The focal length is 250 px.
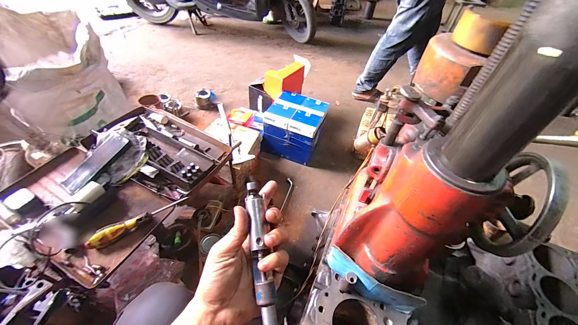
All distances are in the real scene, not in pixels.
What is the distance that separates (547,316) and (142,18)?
285.4 cm

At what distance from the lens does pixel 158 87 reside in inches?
60.11

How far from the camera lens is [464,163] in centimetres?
26.2

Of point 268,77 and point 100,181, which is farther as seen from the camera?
point 268,77

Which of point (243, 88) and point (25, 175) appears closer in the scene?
point (25, 175)

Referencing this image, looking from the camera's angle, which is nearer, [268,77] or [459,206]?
[459,206]

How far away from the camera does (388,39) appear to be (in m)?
1.304

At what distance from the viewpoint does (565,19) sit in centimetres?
16.8

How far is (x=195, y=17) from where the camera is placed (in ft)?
6.675

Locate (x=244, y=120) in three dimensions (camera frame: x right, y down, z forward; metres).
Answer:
(-0.200, -0.189, 1.107)

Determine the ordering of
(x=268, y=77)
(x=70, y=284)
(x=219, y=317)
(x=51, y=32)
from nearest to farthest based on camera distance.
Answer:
(x=219, y=317), (x=70, y=284), (x=51, y=32), (x=268, y=77)

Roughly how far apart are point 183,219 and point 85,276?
395mm

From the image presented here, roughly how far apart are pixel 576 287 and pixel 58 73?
1.482 metres

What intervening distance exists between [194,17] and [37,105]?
178.7 centimetres

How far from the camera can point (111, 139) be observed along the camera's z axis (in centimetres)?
62.0

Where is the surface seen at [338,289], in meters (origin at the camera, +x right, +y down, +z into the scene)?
(0.104, 0.269, 0.517)

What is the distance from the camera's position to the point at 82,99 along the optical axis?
30.53 inches

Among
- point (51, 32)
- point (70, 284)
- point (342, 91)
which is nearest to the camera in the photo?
point (70, 284)

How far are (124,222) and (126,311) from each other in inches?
7.38

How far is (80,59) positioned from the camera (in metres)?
0.744

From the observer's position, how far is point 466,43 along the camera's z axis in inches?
13.72

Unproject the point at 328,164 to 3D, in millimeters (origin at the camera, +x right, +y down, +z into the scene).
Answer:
(203, 12, 1259)

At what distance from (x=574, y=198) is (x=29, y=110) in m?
2.233
